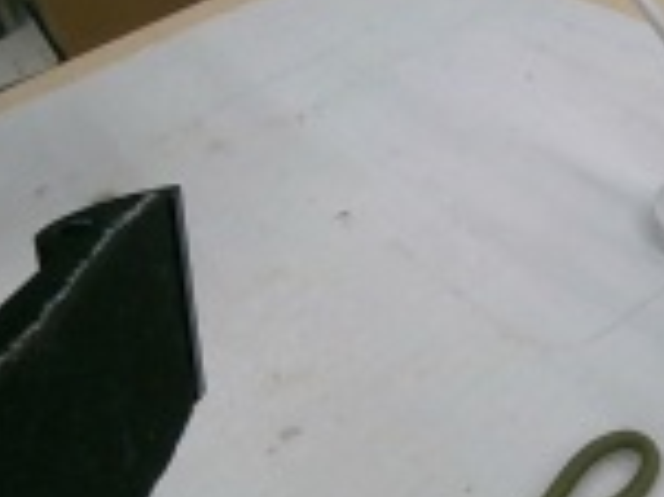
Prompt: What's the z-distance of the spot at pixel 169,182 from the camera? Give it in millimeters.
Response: 583

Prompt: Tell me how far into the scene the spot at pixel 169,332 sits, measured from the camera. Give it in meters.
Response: 0.092

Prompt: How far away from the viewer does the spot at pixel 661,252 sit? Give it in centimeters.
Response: 42.3

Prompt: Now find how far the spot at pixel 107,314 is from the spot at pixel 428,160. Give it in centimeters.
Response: 45.8

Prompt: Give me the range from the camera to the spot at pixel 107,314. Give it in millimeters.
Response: 81

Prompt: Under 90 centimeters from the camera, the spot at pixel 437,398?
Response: yep

